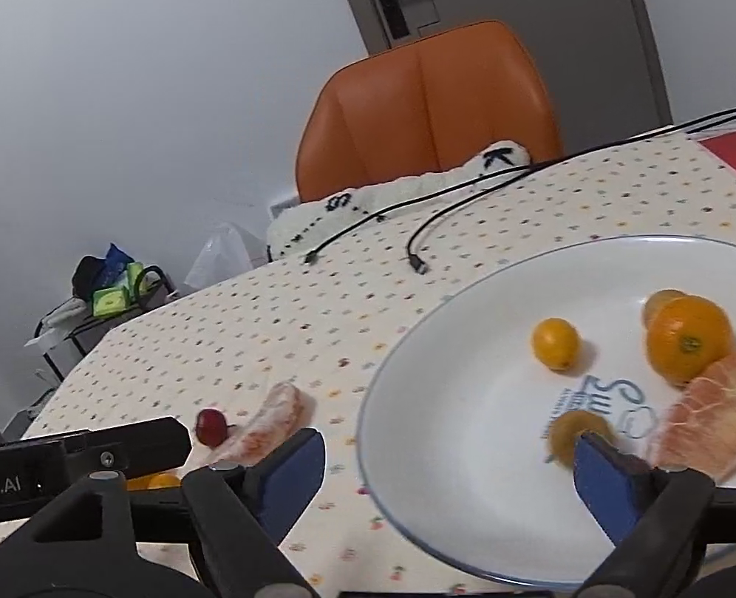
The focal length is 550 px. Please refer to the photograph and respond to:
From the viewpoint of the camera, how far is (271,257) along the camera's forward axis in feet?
3.10

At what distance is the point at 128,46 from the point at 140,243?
73.3cm

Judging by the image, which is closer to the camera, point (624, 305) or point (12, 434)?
point (624, 305)

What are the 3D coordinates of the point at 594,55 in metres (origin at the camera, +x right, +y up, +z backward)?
(0.693, 0.782, -1.520)

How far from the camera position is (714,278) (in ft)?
0.75

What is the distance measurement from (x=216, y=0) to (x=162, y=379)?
5.041ft

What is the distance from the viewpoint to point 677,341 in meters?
0.20

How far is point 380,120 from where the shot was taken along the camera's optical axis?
93.2 centimetres

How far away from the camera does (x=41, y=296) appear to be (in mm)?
2136

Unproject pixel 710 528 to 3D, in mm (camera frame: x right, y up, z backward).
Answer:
(55, -38, -72)

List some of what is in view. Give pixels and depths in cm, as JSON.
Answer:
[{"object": "plate", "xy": [431, 412], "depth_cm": 25.7}]

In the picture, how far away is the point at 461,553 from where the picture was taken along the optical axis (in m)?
0.16

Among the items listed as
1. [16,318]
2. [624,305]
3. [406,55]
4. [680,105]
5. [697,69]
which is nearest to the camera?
[624,305]

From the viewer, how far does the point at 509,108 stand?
781 millimetres

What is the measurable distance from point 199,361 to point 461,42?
0.68 m

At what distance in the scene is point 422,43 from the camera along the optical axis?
2.984 feet

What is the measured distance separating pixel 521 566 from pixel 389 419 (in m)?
0.10

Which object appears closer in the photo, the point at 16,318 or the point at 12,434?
the point at 16,318
